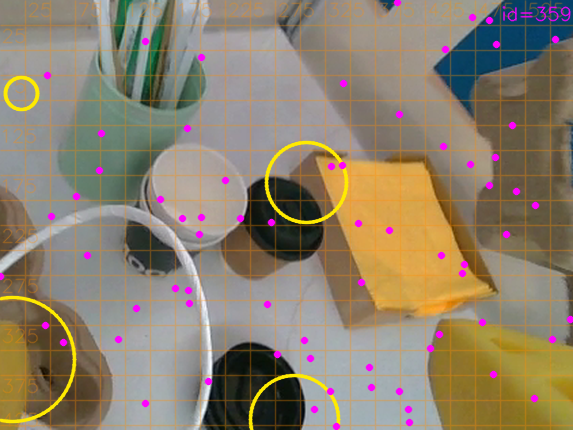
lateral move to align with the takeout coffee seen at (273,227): Right 2 inches.
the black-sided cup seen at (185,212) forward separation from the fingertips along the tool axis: 12 inches.
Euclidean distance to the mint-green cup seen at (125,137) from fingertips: 15 inches.
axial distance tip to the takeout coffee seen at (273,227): 14 inches.
